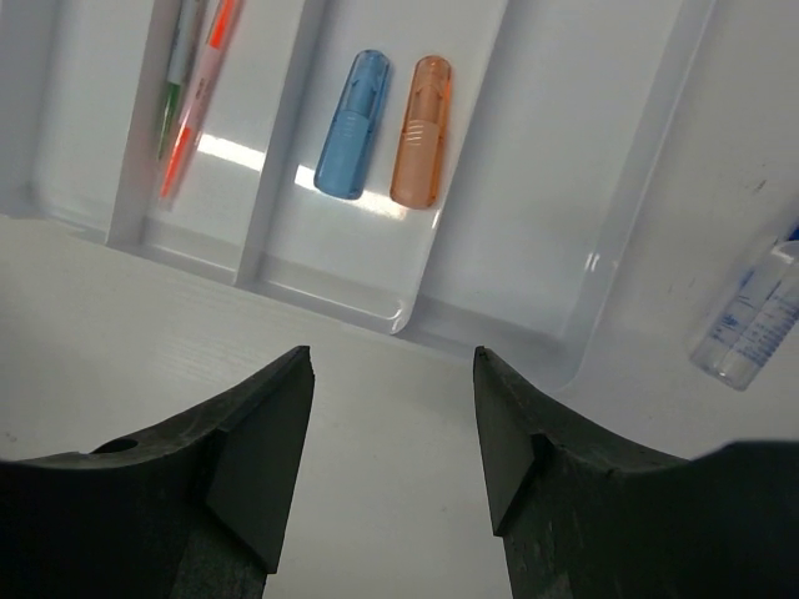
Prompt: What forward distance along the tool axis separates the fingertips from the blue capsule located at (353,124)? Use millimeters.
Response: 174 mm.

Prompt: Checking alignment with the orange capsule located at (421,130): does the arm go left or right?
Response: Right.

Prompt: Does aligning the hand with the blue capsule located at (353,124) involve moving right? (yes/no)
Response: No.

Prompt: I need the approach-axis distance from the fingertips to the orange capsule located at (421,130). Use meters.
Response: 0.170 m.

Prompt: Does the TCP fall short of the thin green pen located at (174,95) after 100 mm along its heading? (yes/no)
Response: Yes.

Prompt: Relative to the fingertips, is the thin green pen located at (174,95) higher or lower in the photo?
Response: Higher.

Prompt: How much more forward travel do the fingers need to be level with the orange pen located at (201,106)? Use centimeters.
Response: 19.3 cm.

